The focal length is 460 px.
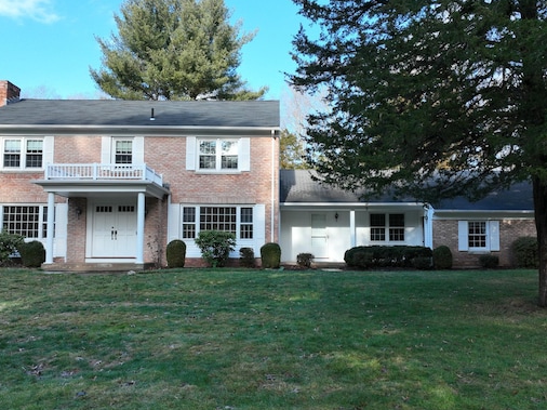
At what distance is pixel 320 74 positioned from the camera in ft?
31.2

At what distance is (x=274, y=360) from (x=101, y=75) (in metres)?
30.8

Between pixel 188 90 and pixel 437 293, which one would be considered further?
pixel 188 90

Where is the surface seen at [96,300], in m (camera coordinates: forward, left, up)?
(9.14, 3.50, -1.89)

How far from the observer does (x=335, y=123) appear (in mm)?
8077

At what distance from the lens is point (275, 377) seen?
189 inches

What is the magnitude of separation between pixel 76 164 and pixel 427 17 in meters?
13.7

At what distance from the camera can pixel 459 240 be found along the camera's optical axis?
62.7 feet

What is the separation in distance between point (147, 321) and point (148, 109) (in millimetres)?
14748

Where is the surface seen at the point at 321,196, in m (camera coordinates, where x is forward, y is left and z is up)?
(20.11, -2.11, 0.37)

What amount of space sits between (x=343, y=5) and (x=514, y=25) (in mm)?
4016

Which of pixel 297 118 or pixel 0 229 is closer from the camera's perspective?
pixel 0 229

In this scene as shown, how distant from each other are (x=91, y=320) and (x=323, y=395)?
14.9ft

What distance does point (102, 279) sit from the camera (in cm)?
1218

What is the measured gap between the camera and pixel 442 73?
6606 mm

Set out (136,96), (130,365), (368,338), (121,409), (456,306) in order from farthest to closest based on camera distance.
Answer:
(136,96)
(456,306)
(368,338)
(130,365)
(121,409)

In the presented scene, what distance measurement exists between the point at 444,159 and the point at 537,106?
6.65 feet

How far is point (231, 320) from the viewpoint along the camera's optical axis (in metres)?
7.43

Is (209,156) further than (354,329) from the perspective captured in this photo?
Yes

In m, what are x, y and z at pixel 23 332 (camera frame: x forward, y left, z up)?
(6.60, 3.57, -1.83)

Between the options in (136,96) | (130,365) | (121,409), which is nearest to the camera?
(121,409)

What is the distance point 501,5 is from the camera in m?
6.07

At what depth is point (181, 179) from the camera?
715 inches
